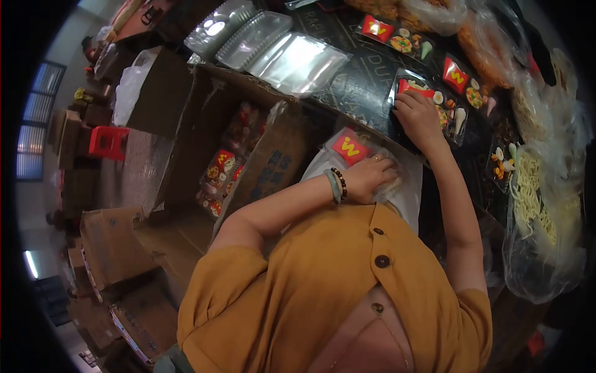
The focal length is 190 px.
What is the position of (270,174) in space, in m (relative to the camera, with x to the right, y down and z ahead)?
(-0.093, -0.030, 0.470)

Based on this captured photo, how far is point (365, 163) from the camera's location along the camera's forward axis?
379mm

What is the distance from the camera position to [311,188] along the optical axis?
326 millimetres

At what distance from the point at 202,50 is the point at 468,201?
0.715 metres

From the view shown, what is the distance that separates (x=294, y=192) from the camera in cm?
32.2

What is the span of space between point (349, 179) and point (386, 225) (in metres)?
0.110

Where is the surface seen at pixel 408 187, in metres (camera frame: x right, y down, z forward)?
(0.246, 0.002, 0.423)

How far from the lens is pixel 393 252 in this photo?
0.235 meters

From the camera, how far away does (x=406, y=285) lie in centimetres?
18.0

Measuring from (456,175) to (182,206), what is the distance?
36.18 inches

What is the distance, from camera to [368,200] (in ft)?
1.229

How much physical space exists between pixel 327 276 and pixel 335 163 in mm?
299

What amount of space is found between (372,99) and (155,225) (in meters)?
0.781

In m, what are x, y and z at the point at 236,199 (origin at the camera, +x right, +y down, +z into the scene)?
(-0.154, 0.028, 0.393)

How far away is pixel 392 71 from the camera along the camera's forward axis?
34.8cm

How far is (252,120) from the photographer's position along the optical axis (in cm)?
72.6

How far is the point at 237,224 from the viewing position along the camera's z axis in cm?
29.5

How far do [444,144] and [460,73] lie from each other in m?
0.243
